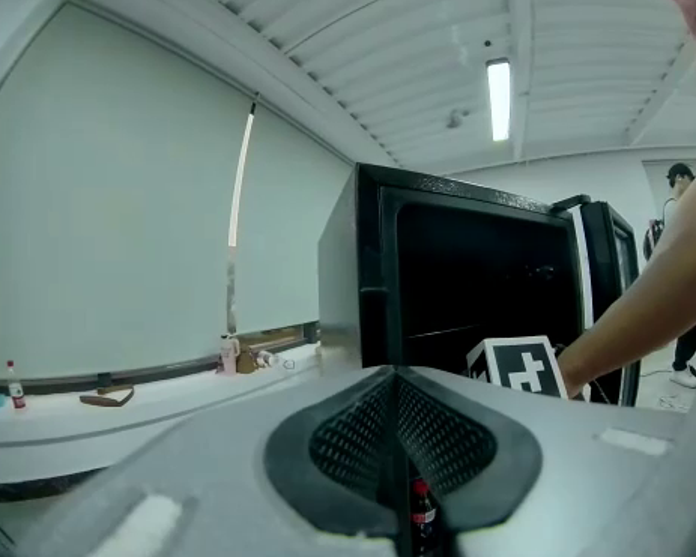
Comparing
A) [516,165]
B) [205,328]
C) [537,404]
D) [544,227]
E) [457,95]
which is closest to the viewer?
[537,404]

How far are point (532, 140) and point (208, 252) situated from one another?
3.868 m

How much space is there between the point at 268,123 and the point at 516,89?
7.936 feet

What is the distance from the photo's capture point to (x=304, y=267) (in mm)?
2198

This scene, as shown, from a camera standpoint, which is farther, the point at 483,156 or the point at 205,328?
the point at 483,156

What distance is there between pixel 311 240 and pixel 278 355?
1122 mm

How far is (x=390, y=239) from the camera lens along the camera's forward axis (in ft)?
0.564

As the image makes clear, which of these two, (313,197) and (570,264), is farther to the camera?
(313,197)

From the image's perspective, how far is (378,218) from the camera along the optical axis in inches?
6.75

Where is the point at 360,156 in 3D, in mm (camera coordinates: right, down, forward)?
(120, -1605, 2752)

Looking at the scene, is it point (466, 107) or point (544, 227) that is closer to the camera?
point (544, 227)

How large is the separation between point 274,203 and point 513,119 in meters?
2.755

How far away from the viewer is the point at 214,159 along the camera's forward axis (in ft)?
4.732

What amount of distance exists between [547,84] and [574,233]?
2564 mm

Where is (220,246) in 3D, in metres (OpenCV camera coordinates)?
(-0.901, -0.207, 1.525)

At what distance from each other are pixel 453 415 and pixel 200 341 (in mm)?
1693

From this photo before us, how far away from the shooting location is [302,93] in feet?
5.830

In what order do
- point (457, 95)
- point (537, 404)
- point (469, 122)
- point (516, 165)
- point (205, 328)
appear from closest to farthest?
point (537, 404), point (205, 328), point (457, 95), point (469, 122), point (516, 165)

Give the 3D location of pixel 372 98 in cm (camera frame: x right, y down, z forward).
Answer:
(19.2, -193.4, 200.7)

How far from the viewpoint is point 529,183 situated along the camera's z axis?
96.15 inches

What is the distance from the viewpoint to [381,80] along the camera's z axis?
172.6cm

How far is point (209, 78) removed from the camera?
50.45 inches

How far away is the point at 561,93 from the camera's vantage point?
1228 millimetres
